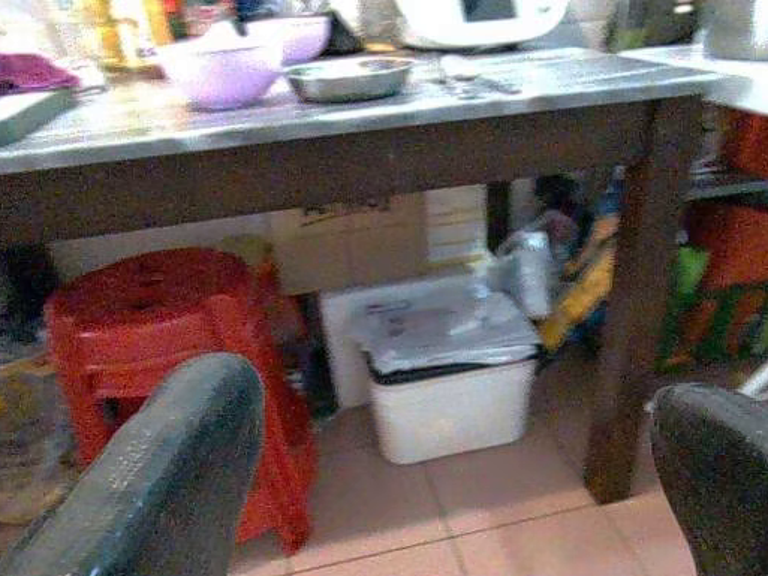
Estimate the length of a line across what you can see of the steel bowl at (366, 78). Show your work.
Actual span: about 13.0 cm
Endpoints: (291, 84), (408, 76)
Span in the image = sqrt((408 - 291)^2 + (84 - 76)^2) = 117 px
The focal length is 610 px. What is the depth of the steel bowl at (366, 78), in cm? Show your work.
Depth = focal length * actual span / span in the image = 610 * 13.0 / 117 = 67.8 cm
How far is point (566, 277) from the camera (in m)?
1.208
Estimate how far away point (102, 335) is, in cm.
82.8
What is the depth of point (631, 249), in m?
0.840
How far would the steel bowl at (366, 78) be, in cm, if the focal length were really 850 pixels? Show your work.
Depth = focal length * actual span / span in the image = 850 * 13.0 / 117 = 94.4 cm
